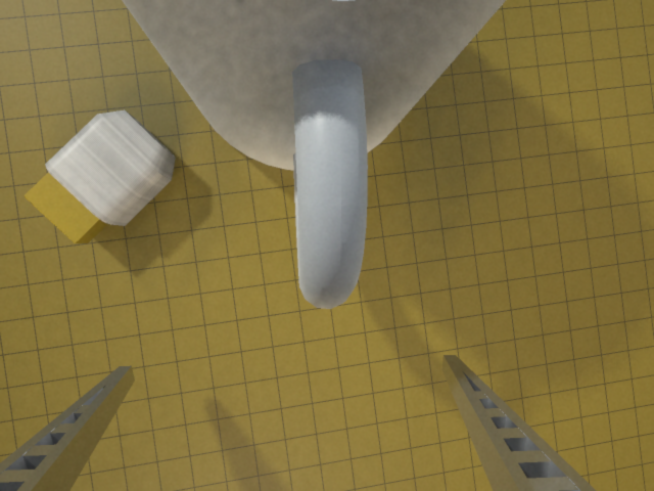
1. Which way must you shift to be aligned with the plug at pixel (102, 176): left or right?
left
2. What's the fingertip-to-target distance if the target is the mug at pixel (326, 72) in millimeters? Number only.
78
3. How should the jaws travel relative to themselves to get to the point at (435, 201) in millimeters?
right: 48, up: 36, forward: 41
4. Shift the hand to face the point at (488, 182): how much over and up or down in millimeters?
right: 67, up: 41
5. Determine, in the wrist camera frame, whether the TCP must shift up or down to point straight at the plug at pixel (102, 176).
up
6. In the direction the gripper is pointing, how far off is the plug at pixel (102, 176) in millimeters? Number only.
22
